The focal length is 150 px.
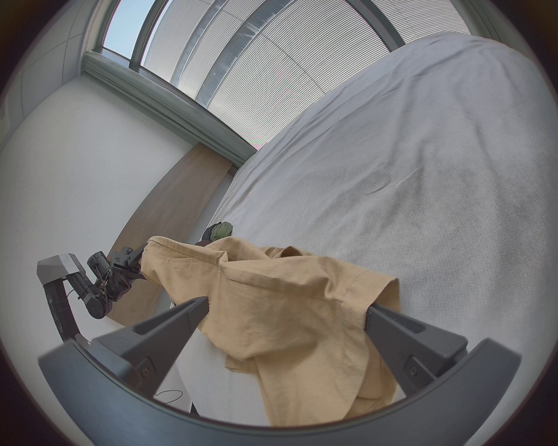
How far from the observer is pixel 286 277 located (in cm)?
11.1

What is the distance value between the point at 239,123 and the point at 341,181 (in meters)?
1.298

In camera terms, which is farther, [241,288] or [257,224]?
[257,224]

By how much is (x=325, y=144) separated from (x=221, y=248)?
1.111ft

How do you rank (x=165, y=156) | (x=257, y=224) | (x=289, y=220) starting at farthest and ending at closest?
(x=165, y=156), (x=257, y=224), (x=289, y=220)

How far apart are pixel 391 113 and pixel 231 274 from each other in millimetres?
379

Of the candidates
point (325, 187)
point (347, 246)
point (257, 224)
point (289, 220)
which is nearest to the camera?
point (347, 246)

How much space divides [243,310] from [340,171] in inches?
10.03

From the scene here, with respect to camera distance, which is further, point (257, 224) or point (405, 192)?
point (257, 224)

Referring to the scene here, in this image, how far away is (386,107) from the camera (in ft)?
0.748

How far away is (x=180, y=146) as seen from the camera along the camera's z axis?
115.2cm

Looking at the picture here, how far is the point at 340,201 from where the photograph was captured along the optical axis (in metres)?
0.214

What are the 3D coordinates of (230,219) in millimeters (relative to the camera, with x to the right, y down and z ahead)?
(-202, -13, 619)

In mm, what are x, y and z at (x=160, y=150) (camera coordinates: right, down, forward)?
(-1015, -625, 1007)

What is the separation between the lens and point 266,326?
0.376 feet

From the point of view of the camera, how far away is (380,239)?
0.140 m

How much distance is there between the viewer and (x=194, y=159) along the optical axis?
1137mm

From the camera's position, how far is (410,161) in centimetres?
14.4

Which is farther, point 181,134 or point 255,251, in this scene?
point 181,134

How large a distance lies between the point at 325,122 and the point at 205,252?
0.512 metres

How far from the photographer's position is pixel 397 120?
0.190m

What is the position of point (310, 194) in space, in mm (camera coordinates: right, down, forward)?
(60, -54, 282)

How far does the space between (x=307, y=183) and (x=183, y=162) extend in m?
1.208
